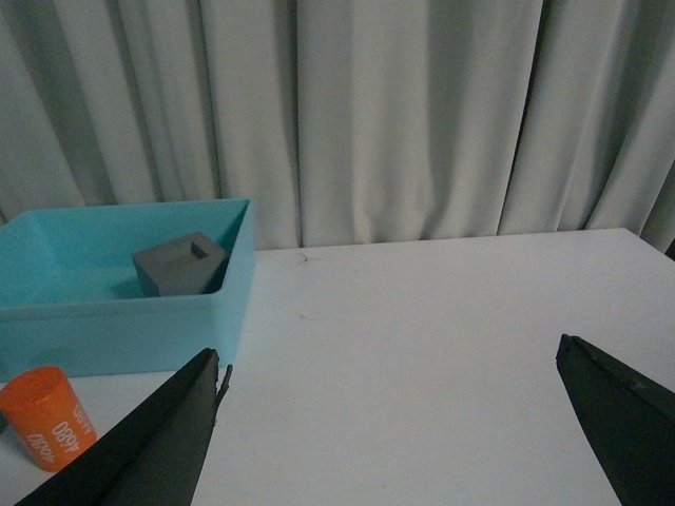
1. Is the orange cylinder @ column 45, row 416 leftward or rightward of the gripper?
left
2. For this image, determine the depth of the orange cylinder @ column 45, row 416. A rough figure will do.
32 cm
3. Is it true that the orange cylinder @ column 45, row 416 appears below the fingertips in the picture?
yes
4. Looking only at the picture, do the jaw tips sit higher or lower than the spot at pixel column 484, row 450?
higher
